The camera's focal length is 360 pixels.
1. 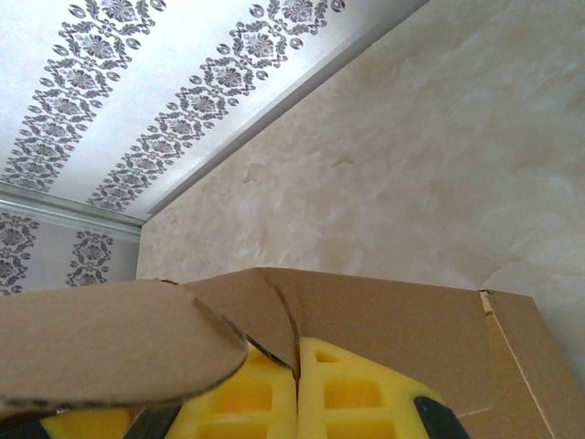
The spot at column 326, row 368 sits 74 mm from the camera.
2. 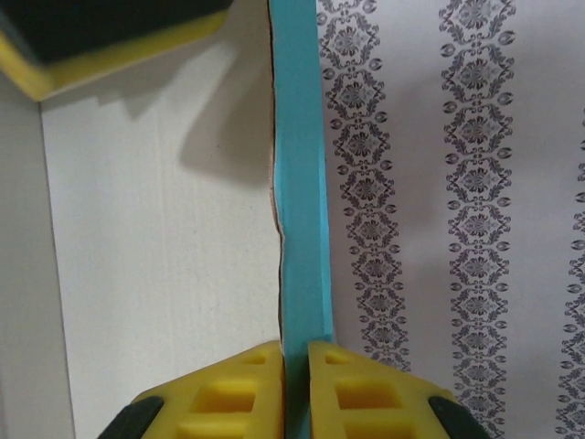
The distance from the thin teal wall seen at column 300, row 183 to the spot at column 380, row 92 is 375 mm.
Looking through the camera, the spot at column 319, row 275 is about 91 mm away.
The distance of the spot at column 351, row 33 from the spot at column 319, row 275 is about 393 mm.
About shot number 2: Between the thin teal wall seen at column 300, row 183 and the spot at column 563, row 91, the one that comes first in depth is the thin teal wall seen at column 300, row 183.
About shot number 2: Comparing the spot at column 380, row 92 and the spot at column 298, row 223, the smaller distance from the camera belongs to the spot at column 298, row 223.
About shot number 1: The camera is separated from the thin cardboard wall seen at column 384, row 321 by 117 mm.
